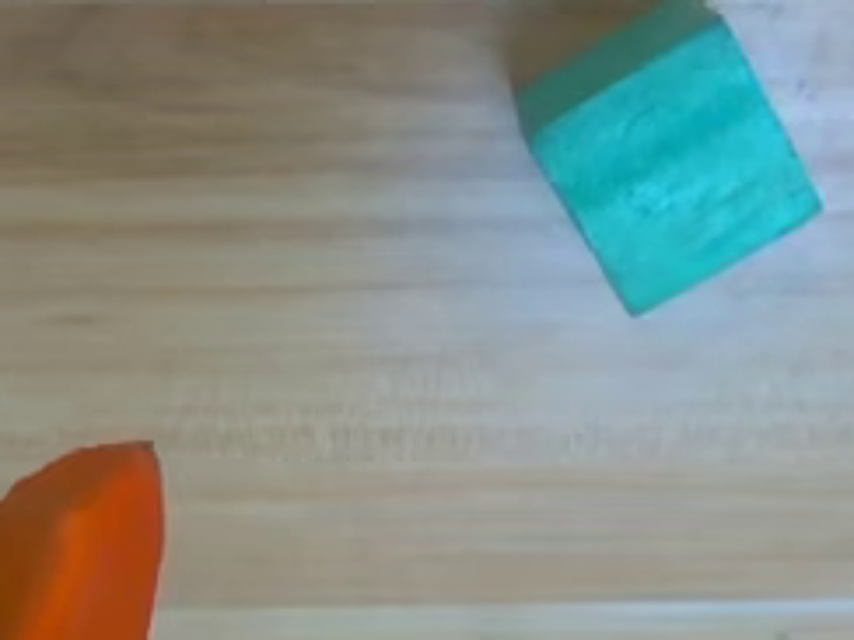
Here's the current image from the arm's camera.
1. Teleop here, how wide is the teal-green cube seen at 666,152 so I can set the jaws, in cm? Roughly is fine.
About 4 centimetres
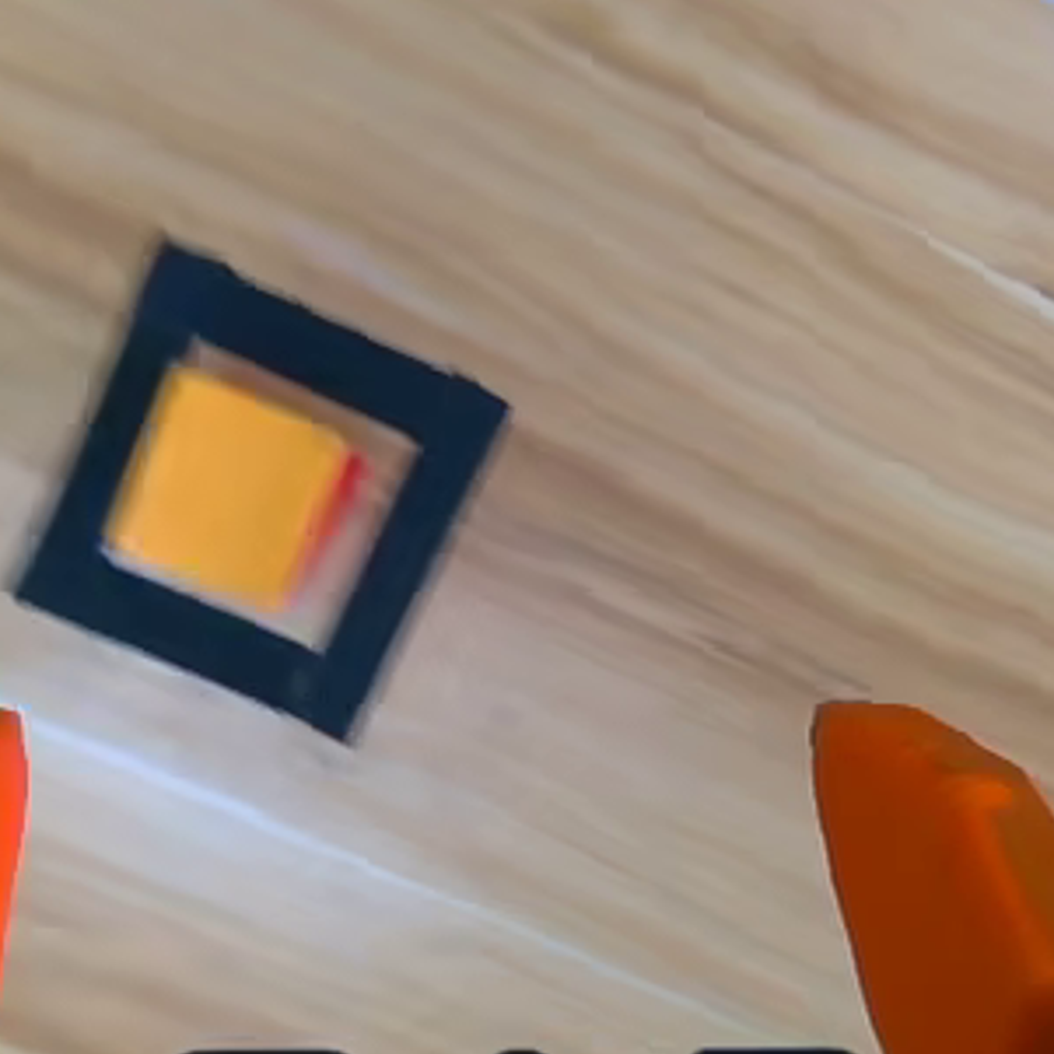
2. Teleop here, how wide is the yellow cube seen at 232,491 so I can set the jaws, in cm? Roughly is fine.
About 5 centimetres
